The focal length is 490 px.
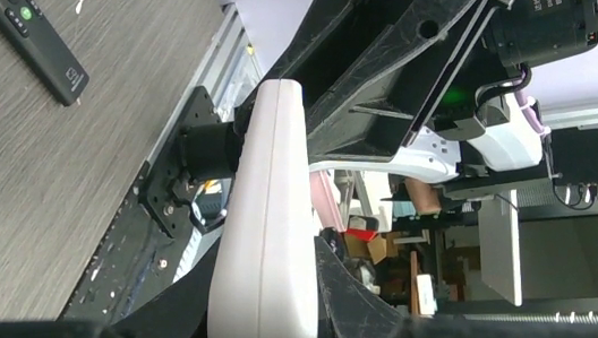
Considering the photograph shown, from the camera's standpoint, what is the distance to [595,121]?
0.80m

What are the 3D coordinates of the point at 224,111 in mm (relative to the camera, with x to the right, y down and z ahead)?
(-102, -79, 668)

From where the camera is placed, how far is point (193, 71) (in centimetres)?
61.0

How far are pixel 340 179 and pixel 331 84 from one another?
0.97m

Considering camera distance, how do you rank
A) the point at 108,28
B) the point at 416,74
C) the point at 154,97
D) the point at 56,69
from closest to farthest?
the point at 416,74 < the point at 56,69 < the point at 108,28 < the point at 154,97

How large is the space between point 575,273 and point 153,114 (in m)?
4.65

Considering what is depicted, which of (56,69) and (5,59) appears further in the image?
(56,69)

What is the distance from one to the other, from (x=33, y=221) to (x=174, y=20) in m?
0.32

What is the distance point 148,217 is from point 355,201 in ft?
3.09

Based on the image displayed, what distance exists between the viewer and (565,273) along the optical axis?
431.4 cm

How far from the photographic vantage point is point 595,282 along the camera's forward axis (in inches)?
164.00

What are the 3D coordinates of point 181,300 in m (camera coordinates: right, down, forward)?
(-0.022, 0.024, 0.089)

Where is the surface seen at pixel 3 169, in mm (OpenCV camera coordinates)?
(-203, 0, 326)

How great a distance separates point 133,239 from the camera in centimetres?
45.2

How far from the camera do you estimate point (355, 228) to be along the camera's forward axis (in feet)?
3.53

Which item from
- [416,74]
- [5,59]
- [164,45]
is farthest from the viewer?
[164,45]

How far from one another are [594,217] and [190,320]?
5282 mm

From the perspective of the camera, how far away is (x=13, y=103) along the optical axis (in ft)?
1.12

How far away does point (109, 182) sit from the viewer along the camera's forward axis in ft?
1.41

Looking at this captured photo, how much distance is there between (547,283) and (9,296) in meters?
4.72

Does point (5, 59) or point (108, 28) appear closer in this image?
point (5, 59)

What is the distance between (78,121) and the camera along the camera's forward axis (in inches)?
15.84

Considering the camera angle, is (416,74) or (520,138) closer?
(416,74)
